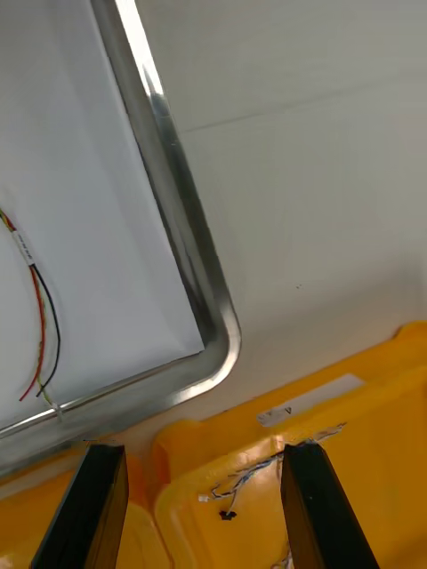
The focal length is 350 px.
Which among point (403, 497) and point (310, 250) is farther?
point (403, 497)

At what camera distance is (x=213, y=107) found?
0.246m

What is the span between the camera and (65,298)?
244mm

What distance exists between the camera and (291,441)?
24.4cm

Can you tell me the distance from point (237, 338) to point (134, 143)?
6.02 inches

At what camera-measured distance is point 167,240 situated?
0.256 meters

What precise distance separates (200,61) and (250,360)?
9.05 inches

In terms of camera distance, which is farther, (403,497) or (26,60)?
(403,497)

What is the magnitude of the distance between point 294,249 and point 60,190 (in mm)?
181

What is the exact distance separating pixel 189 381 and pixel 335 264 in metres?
0.159

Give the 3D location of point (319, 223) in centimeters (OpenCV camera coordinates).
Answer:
(9.4, -5.0, 29.0)

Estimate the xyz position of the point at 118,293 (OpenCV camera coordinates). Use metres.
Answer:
(-0.063, 0.007, 0.254)

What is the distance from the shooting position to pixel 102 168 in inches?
9.16

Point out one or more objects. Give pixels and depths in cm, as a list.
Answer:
- metal tray [221, 347]: 26.2 cm

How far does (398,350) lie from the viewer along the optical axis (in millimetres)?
314

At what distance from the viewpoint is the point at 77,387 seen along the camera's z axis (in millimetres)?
260

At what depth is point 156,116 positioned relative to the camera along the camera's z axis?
206mm

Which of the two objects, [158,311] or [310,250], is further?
[310,250]
